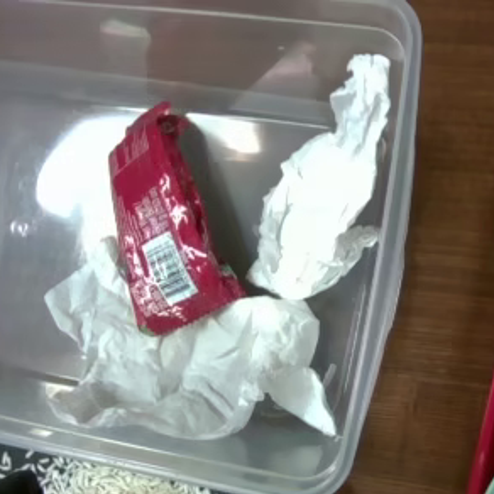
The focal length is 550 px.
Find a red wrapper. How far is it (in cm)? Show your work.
Position in the image: (183, 286)
Endpoints: (131, 125), (194, 320)
Size in pixels = √((194 - 131)² + (320 - 125)²) = 205 px
True size ≈ 10.6 cm
Distance = focal length · true size / size in pixels = 550 · 10.6 / 205 = 28.4 cm
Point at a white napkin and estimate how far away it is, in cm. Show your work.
Position in the image: (310, 251)
Endpoints: (303, 297), (356, 56)
Size in pixels = √((356 - 303)² + (297 - 56)²) = 247 px
True size ≈ 10.9 cm
Distance = focal length · true size / size in pixels = 550 · 10.9 / 247 = 24.3 cm
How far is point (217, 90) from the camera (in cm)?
30.3
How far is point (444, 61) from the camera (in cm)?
29.9
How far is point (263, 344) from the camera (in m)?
0.261
